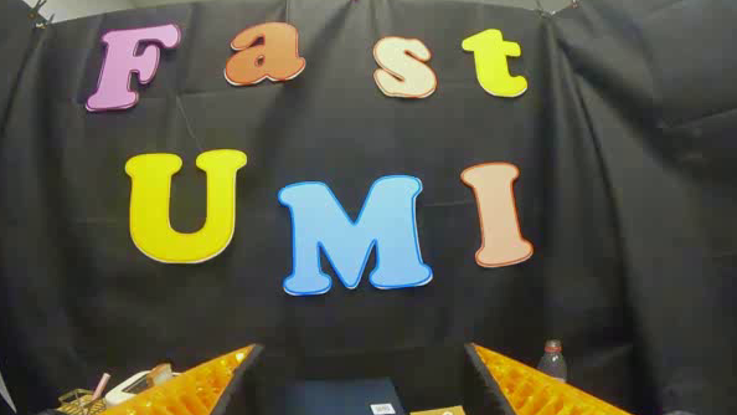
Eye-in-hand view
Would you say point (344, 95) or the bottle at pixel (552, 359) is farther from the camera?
point (344, 95)
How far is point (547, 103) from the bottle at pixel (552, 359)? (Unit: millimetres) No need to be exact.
862 mm
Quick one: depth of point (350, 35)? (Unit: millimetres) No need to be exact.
1123 mm
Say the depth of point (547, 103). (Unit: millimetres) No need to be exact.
1120 mm
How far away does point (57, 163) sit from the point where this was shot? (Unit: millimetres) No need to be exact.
902 mm
